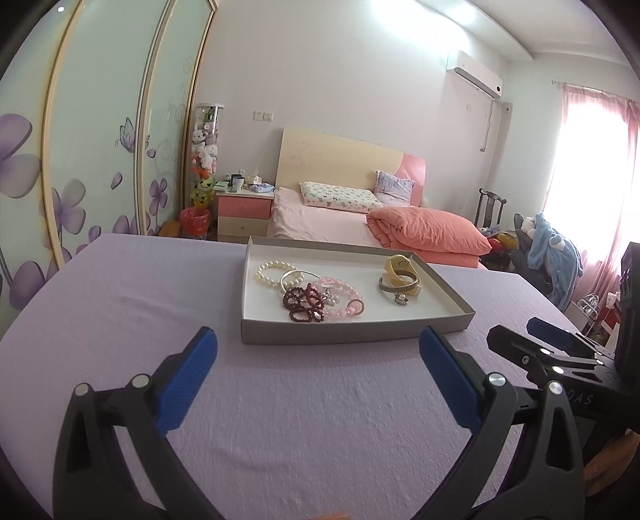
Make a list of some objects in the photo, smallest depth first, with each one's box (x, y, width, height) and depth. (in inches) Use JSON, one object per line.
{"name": "shallow gray box", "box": [241, 237, 234, 107], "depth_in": 9.3}
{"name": "pink bead bracelet", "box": [311, 277, 54, 44], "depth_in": 12.7}
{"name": "pearl bracelet", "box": [256, 260, 48, 30], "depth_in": 13.8}
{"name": "silver bangle", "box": [378, 271, 42, 35], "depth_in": 14.5}
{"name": "yellow bracelet", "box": [385, 254, 36, 42], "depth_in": 17.1}
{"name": "pink folded quilt", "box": [367, 206, 124, 61], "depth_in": 48.6}
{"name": "red trash bin", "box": [180, 207, 32, 33], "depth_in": 68.0}
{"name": "floral pillow", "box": [300, 181, 84, 33], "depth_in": 72.5}
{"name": "pink nightstand", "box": [217, 190, 57, 53], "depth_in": 75.4}
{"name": "bed", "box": [267, 129, 198, 136], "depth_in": 82.4}
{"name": "floral pillow", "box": [374, 171, 41, 36], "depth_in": 86.8}

